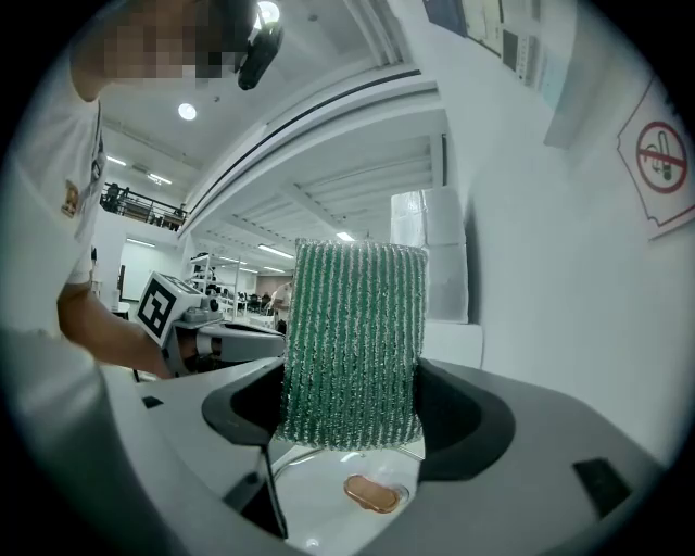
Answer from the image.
Between the spot at (x=418, y=336) and the spot at (x=298, y=227), the one more in the foreground is the spot at (x=418, y=336).
From the lens, the spot at (x=226, y=219) is about 9 ft away.
From the viewpoint of this photo, the spot at (x=388, y=209) is 9 ft away.
Straight-line distance, the spot at (x=226, y=219) to the spot at (x=298, y=227): 5 ft.
As far as I can tell, the spot at (x=265, y=138) is 7 ft from the camera.
In this photo, of the spot at (x=492, y=260) and the spot at (x=314, y=286), the more distant one is the spot at (x=492, y=260).
The spot at (x=388, y=209) and the spot at (x=314, y=286) sit about 9 ft from each other.
